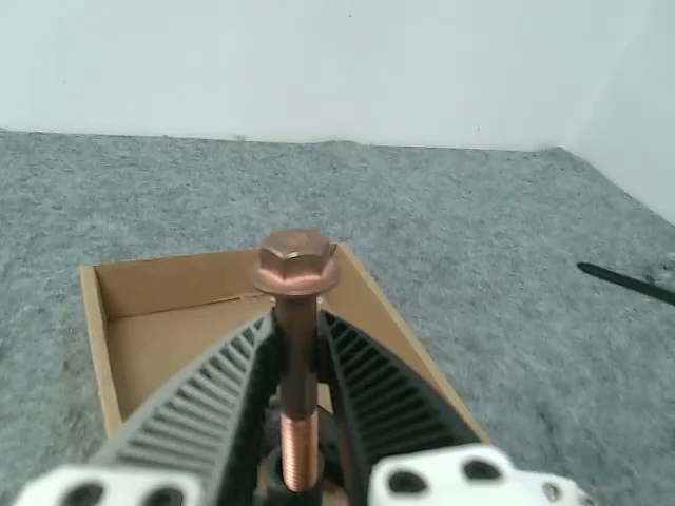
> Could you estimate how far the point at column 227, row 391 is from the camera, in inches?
It's about 3.8 inches away.
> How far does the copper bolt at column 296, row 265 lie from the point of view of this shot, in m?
The depth is 0.106 meters.
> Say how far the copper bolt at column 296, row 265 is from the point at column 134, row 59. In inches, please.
About 20.1 inches.
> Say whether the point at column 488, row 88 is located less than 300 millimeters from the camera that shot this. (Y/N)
N.
